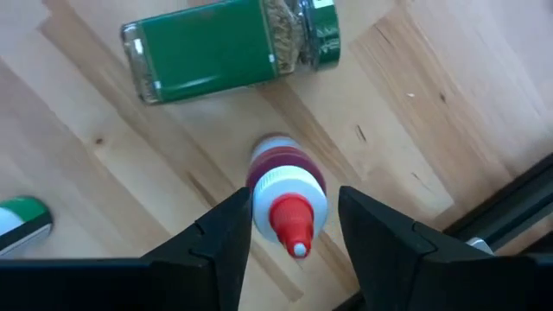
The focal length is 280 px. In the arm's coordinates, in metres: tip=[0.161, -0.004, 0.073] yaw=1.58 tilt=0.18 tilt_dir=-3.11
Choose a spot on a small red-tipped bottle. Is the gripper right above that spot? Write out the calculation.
Small red-tipped bottle: pixel (289, 207)
Spot straight below the gripper: (301, 202)
Gap right in the image ≈ -0.006 m
Gap up in the image ≈ 0.002 m
Image right, in the arm's axes = (cos(yaw), sin(yaw)) = (cos(1.58), sin(1.58)) = (-0.009, 1.000)
Image up, in the arm's axes = (-sin(yaw), cos(yaw)) = (-1.000, -0.009)
Move = gap right × image right + gap up × image up = -0.006 × (-0.009, 1.000) + 0.002 × (-1.000, -0.009) = (-0.002, -0.006) m
Goal = tip + move = (0.161, -0.004) + (-0.002, -0.006) = (0.159, -0.010) m
Length of the move = √((-0.002)² + (-0.006)²) = 0.006 m
Lined up (within 0.02 m)? 0.006 < 0.02, so yes
